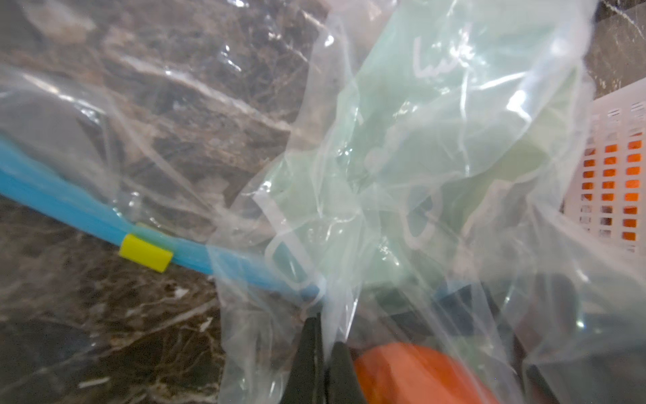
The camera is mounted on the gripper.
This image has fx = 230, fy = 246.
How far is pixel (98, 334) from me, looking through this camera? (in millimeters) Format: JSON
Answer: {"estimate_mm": 73}
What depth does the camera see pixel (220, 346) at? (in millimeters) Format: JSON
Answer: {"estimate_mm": 91}
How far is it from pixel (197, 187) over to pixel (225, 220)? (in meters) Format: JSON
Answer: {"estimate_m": 0.015}
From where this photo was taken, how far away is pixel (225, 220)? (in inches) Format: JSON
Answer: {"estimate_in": 3.5}
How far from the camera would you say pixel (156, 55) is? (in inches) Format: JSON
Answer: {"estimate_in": 3.1}
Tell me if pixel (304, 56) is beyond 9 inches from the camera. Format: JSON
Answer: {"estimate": false}
